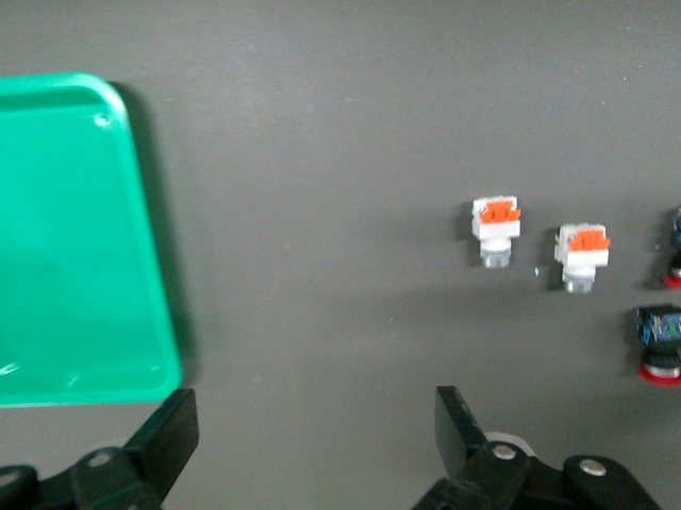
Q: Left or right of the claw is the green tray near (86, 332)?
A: Left.
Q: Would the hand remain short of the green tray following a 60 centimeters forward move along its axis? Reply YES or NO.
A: NO.
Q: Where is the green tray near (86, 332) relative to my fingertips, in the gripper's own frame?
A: Left: 27.6 centimeters, down: 4.4 centimeters, forward: 28.7 centimeters.
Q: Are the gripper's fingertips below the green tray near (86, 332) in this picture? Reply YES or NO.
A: YES.
